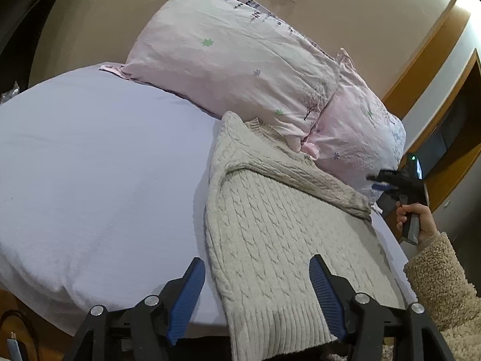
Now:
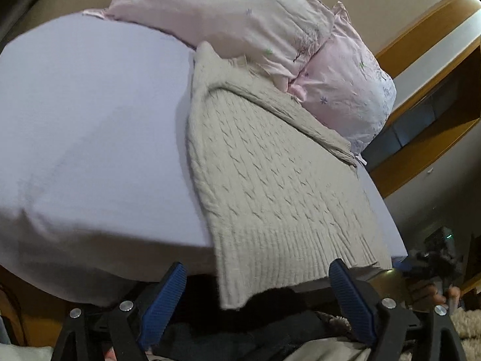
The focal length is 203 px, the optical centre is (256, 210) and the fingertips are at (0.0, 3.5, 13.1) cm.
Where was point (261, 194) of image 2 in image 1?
[271, 274]
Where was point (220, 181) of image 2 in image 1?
[234, 268]
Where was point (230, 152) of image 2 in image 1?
[244, 234]
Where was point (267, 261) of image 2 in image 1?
[275, 332]
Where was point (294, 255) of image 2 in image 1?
[300, 325]
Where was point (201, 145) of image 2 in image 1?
[217, 234]
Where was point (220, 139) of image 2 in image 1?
[235, 222]
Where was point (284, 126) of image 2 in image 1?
[297, 193]
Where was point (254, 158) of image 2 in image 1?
[266, 237]
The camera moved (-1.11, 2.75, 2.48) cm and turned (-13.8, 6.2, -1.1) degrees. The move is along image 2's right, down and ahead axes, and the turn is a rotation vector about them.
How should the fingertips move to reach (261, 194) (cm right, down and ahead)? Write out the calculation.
Match in image 1: (271, 274)
Lens distortion: too large to triangulate
Depth ~ 17.1 cm
Right of the camera = (x - centre x) * depth / focal length = (261 - 256) * 17.1 / 203 = 0.4 cm
Down from the camera = (y - centre y) * depth / focal length = (194 - 210) * 17.1 / 203 = -1.3 cm
From the fingertips = (right, down, depth) - fingertips = (0.4, -1.3, 17.1) - (0.0, 3.5, 13.1) = (0.4, -4.8, 4.0) cm
Is that point where the fingertips would close? no
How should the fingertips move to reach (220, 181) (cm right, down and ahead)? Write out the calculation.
Match in image 1: (234, 268)
Lens distortion: small
With the camera's turn undone = (234, 268) rotated by (13.8, -6.2, 1.1) degrees = (212, 217)
Parallax in y = 217 - 181 = 36 px
Pixels from centre = 217 - 210 = 7 px
Depth = (focal length * move down - pixels from centre * move ahead) / parallax = (203 * 2.75 - 7 * 2.48) / 36 = (558.25 - 17.36) / 36 = 540.89 / 36 = 15.0 cm
Right of the camera = (x - centre x) * depth / focal length = (220 - 256) * 15.0 / 203 = -2.7 cm
Down from the camera = (y - centre y) * depth / focal length = (181 - 210) * 15.0 / 203 = -2.1 cm
From the fingertips = (right, down, depth) - fingertips = (-2.7, -2.1, 15.0) - (0.0, 3.5, 13.1) = (-2.7, -5.6, 1.9) cm
Is that point where the fingertips would close? no
